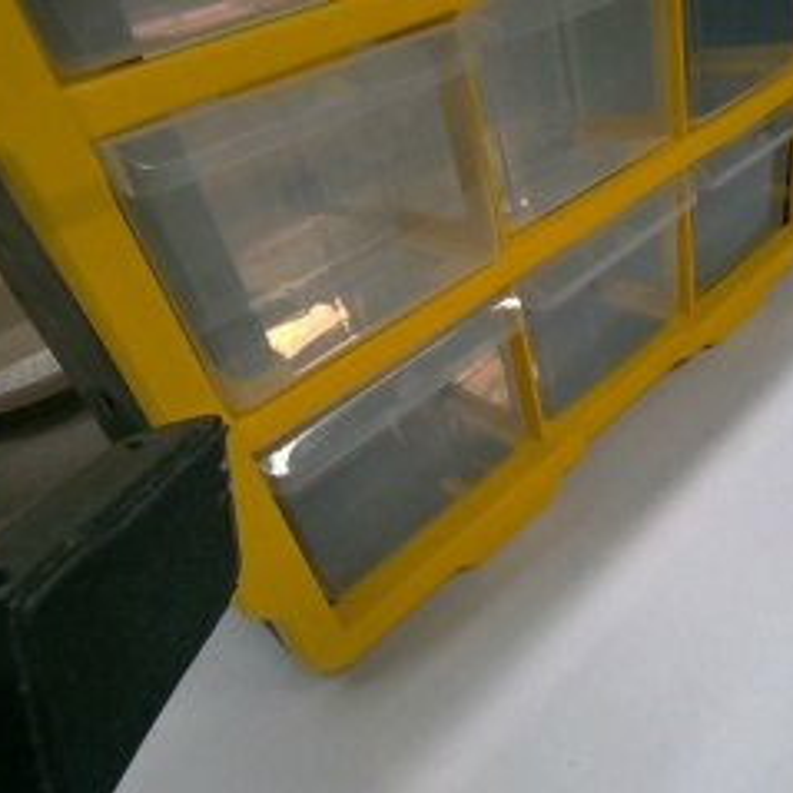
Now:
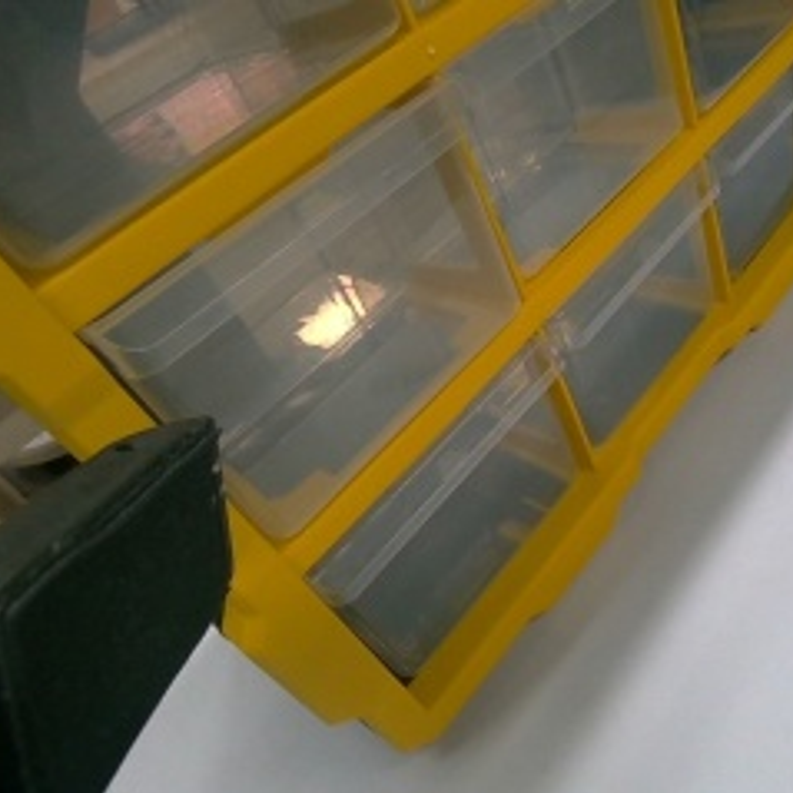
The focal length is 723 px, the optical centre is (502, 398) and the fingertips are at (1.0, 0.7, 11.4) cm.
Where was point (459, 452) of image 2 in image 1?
[420, 375]
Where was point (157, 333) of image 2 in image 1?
[167, 155]
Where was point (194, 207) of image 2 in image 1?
[223, 58]
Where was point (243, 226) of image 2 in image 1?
[264, 89]
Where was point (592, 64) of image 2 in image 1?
[596, 61]
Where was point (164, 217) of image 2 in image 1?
[194, 59]
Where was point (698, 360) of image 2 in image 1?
[654, 360]
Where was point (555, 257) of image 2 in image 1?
[538, 220]
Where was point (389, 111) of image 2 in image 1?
[411, 31]
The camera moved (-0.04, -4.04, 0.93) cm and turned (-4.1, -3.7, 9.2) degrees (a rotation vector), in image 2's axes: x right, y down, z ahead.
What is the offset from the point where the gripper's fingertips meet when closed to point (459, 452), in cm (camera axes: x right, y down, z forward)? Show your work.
Match in image 1: (420, 375)
Lens distortion: small
With the camera's turn undone = (420, 375) rotated by (4.1, 3.7, -9.2) degrees = (460, 333)
Disparity in y = 333 - 452 = -119 px
Pixels from centre = 333 - 398 = -65 px
Depth = (focal length * move down - pixels from centre * move ahead) / disparity = (723 * (-4.04) - (-65) * 0.93) / (-119) = (-2920.92 - (-60.45)) / (-119) = -2860.47 / (-119) = 24.0 cm
Right of the camera = (x - centre x) * depth / focal length = (459 - 502) * 24.0 / 723 = -1.4 cm
Down from the camera = (y - centre y) * depth / focal length = (452 - 398) * 24.0 / 723 = 1.8 cm
Offset = (right, down, depth) - fingertips = (-1.4, 1.8, 24.0) - (1.0, 0.7, 11.4) = (-2.4, 1.1, 12.6) cm
Between the fingers? no
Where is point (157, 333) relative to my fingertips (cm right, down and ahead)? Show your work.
Match in image 1: (167, 155)
Lens distortion: small
With the camera's turn undone = (167, 155) rotated by (4.1, 3.7, -9.2) degrees = (177, 158)
Disparity in y = 158 - 333 = -175 px
Pixels from centre = 158 - 398 = -240 px
Depth = (focal length * move down - pixels from centre * move ahead) / disparity = (723 * (-4.04) - (-240) * 0.93) / (-175) = (-2920.92 - (-223.2)) / (-175) = -2697.72 / (-175) = 15.4 cm
Right of the camera = (x - centre x) * depth / focal length = (157 - 502) * 15.4 / 723 = -7.3 cm
Down from the camera = (y - centre y) * depth / focal length = (333 - 398) * 15.4 / 723 = -1.4 cm
Offset = (right, down, depth) - fingertips = (-7.3, -1.4, 15.4) - (1.0, 0.7, 11.4) = (-8.3, -2.1, 4.0) cm
Between the fingers? no
